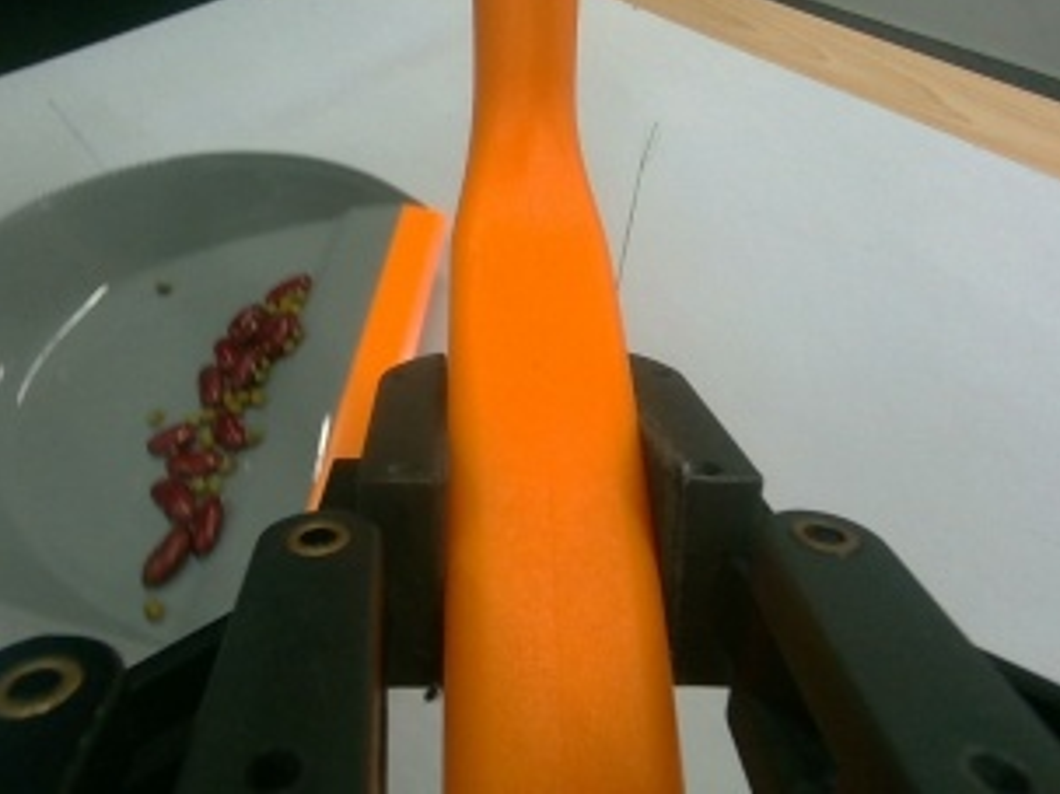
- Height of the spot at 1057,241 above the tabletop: 0.0 inches
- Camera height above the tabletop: 7.9 inches
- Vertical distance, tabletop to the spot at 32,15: 0.8 inches
